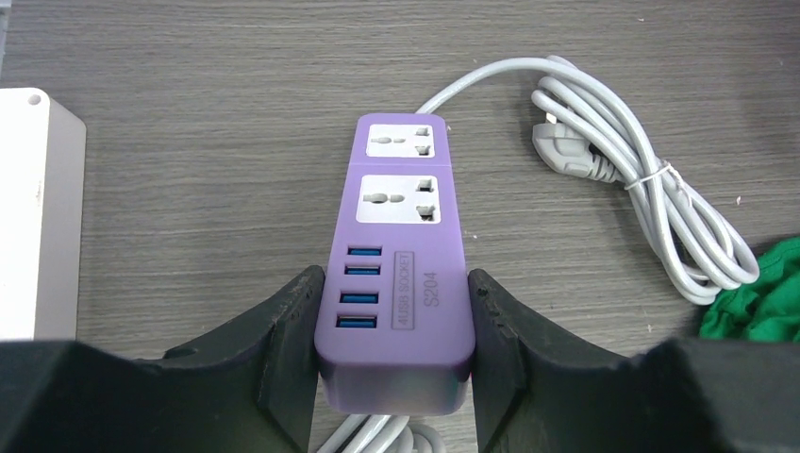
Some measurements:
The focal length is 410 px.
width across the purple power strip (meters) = 0.047
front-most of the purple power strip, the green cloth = purple power strip
